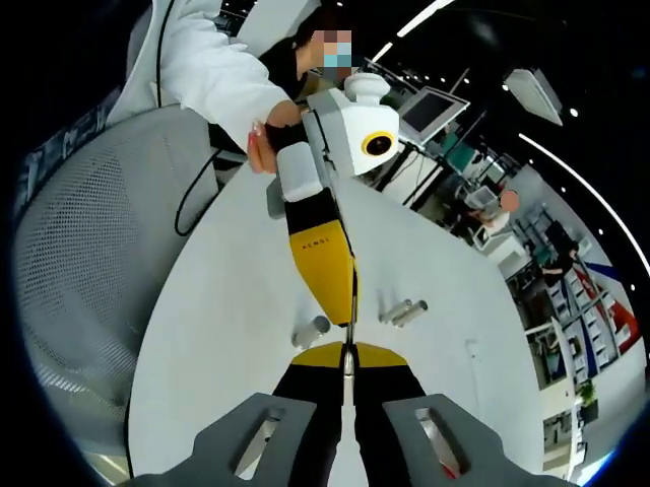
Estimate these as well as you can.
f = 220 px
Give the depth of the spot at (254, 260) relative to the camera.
Approximately 11.1 inches
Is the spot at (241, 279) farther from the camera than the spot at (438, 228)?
No
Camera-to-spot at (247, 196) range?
Approximately 13.8 inches
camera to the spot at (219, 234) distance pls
Approximately 10.8 inches
